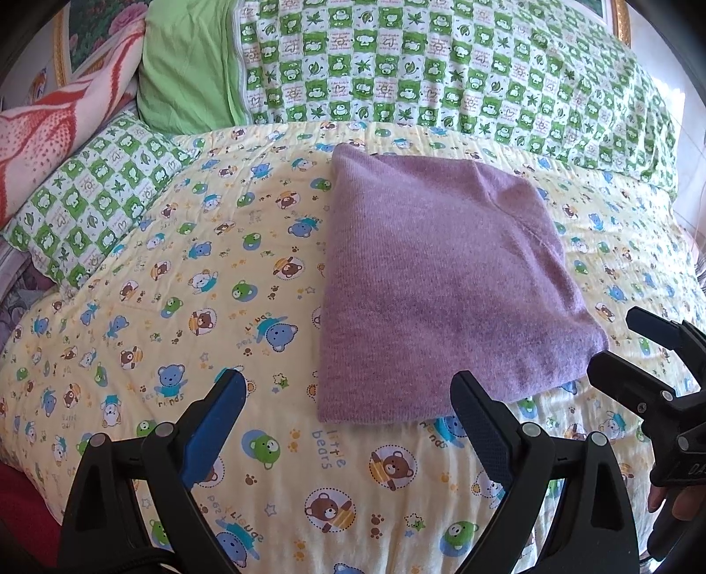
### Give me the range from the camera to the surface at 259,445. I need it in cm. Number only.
16.1

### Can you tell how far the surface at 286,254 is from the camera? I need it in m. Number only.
0.281

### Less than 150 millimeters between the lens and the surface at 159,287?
no

